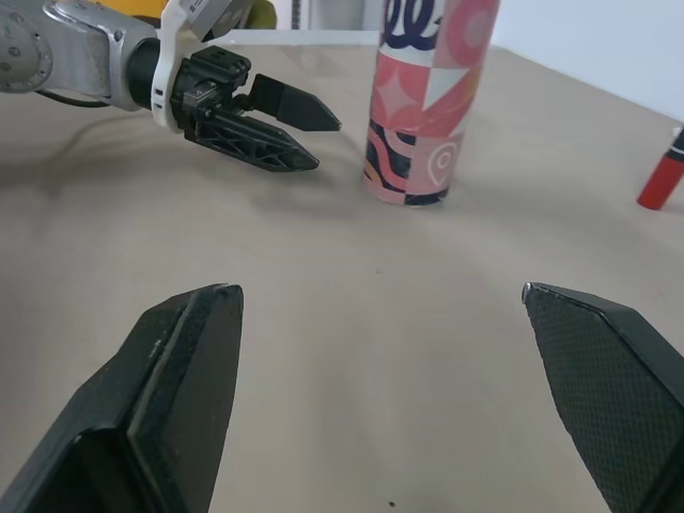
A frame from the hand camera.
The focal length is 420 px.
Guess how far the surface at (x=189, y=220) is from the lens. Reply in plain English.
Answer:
Relative to the camera, the surface at (x=189, y=220) sits at a depth of 262 mm.
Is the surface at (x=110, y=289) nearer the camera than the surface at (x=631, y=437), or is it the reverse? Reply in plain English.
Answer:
Between the surface at (x=631, y=437) and the surface at (x=110, y=289), the nearer to the camera turns out to be the surface at (x=631, y=437).
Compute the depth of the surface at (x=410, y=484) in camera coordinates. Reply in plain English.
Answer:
The surface at (x=410, y=484) sits 146 mm from the camera.
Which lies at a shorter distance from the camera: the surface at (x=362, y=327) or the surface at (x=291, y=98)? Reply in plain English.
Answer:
Checking the surface at (x=362, y=327) against the surface at (x=291, y=98), the one with less depth is the surface at (x=362, y=327).
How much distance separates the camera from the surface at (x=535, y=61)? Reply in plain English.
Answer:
The depth of the surface at (x=535, y=61) is 691 mm.
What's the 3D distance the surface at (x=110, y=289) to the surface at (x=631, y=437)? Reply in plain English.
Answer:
The actual distance between the surface at (x=110, y=289) and the surface at (x=631, y=437) is close to 217 mm.
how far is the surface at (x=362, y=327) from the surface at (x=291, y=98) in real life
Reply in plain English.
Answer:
Going straight from the surface at (x=291, y=98) to the surface at (x=362, y=327) covers 207 mm.
